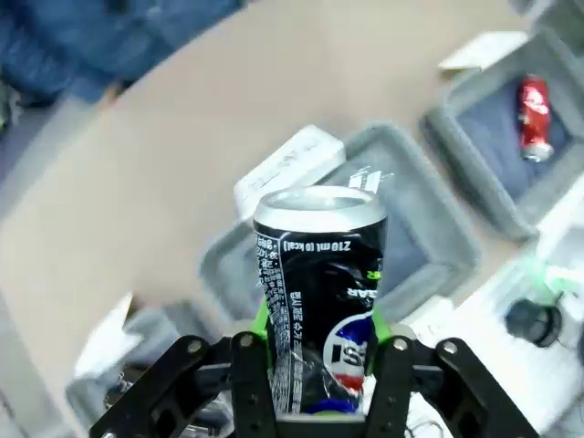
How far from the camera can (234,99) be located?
1.567 ft

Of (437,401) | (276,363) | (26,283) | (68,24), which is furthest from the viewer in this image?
(26,283)

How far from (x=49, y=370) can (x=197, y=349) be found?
0.63 m

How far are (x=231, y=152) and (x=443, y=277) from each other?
348mm

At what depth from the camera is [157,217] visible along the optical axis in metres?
0.47

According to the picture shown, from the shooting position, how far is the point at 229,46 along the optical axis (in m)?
0.49

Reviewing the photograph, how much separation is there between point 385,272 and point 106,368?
1.474ft

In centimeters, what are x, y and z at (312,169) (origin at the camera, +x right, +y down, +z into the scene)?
(2.2, -6.0, 35.8)

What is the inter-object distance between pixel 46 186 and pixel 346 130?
1.794 ft

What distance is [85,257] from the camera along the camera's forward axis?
0.48m

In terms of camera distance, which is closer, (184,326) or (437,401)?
(437,401)

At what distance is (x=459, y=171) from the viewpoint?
1.344ft

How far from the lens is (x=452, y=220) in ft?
1.18

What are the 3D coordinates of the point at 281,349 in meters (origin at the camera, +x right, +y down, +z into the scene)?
(-0.004, 0.047, 0.118)

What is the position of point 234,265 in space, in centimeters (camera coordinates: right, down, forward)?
(-7.7, 5.5, 43.0)

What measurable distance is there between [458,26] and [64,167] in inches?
29.44

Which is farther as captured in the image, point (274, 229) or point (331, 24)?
point (331, 24)

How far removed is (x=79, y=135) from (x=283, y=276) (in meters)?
0.58

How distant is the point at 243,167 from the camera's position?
1.537 ft

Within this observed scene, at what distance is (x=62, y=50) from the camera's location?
42.6cm

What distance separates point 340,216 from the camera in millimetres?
103

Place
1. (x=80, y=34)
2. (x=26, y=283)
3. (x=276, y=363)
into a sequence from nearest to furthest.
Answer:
(x=276, y=363) < (x=80, y=34) < (x=26, y=283)

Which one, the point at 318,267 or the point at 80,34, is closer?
the point at 318,267
